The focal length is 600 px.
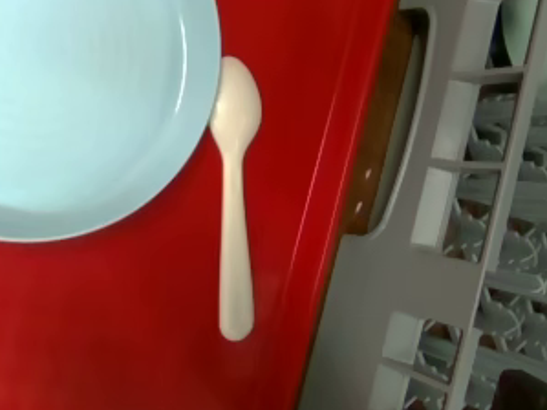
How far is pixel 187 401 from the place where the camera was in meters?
0.332

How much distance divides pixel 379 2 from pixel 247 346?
22.5 centimetres

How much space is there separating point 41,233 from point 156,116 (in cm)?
8.6

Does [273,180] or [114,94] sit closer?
[114,94]

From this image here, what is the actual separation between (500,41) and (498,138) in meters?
0.057

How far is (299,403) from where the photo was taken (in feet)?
1.248

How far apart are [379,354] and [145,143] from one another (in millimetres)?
175

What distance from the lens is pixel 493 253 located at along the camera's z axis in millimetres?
310

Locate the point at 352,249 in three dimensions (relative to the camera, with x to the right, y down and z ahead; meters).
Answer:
(0.048, 0.028, 0.379)

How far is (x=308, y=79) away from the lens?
36.1 centimetres

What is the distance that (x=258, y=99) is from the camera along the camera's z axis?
334mm

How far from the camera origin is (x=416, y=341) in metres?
0.328

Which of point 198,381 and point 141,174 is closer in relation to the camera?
point 141,174

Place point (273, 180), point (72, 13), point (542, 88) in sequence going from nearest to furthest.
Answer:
point (72, 13)
point (273, 180)
point (542, 88)

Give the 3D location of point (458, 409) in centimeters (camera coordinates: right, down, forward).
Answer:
(9.0, 10.0, 30.5)

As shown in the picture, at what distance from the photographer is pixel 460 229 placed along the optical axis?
0.416 m

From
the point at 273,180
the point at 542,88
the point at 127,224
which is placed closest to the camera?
the point at 127,224

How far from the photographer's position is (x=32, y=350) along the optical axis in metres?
0.283

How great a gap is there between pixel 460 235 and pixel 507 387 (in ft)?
1.083

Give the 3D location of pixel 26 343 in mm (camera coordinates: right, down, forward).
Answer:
(-121, 68, 281)

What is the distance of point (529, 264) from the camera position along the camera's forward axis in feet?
1.465
